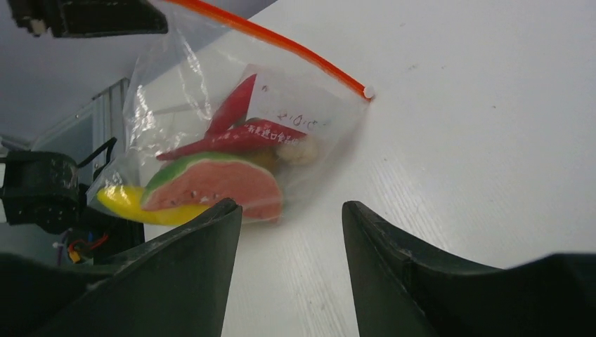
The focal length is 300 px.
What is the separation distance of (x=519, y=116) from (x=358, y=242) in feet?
0.95

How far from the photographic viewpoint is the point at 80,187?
40.6 centimetres

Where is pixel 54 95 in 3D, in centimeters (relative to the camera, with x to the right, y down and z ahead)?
(-48.6, -14.5, 60.4)

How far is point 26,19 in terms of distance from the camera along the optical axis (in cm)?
19.7

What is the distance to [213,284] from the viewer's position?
0.10m

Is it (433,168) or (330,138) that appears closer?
(433,168)

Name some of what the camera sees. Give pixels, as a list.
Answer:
- watermelon slice (214,184)
- yellow banana (130,201)

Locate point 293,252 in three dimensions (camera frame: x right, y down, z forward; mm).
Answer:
(-2, 96, 340)

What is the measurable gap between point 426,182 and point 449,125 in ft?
0.23

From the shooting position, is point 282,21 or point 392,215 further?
point 282,21

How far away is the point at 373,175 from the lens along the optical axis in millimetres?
339

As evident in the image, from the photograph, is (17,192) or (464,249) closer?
(464,249)

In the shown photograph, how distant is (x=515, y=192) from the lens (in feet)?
0.93

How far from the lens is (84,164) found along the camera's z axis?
18.97 inches

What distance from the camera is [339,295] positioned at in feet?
1.00

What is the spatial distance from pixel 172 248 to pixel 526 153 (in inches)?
13.10

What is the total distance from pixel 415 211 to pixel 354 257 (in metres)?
0.21

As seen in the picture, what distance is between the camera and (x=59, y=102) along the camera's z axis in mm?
620
